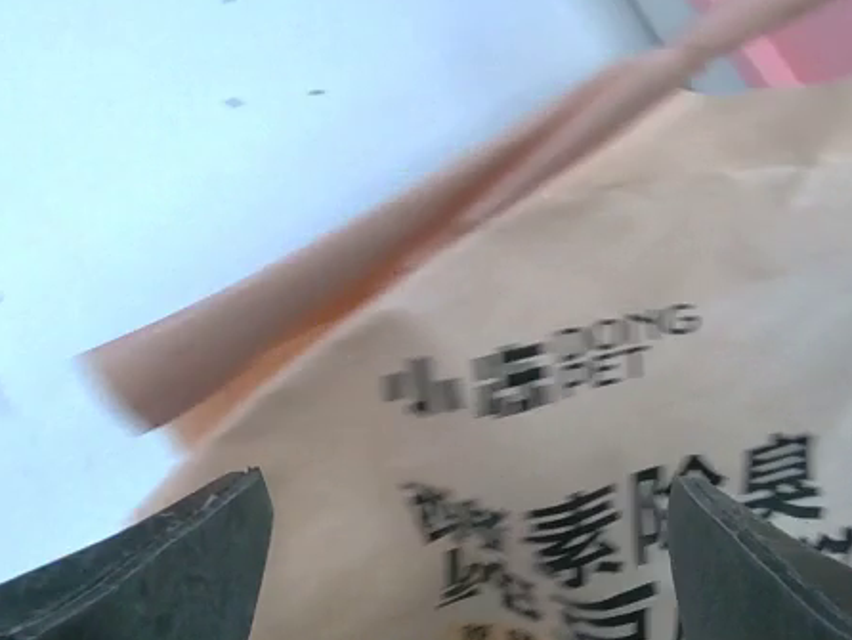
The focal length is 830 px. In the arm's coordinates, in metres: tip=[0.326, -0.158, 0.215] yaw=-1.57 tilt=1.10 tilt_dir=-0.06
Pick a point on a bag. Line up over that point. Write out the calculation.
Bag: at (629, 342)
Going straight down, the gripper lands at: (463, 496)
Error right in the picture ≈ 0.031 m
Error up in the picture ≈ 0.029 m
Picture right, in the arm's axes = (cos(yaw), sin(yaw)) = (cos(-1.57), sin(-1.57)) = (0.001, -1.000)
Picture up, in the arm's axes = (-sin(yaw), cos(yaw)) = (1.000, 0.001)
Move = error right × picture right + error up × picture up = 0.031 × (0.001, -1.000) + 0.029 × (1.000, 0.001) = (0.029, -0.031) m
New position = tip + move = (0.326, -0.158) + (0.029, -0.031) = (0.355, -0.189) m
Distance to move = √(0.029² + (-0.031)²) = 0.042 m
Lined up before the move (within 0.02 m)? 0.042 ≥ 0.02, so no
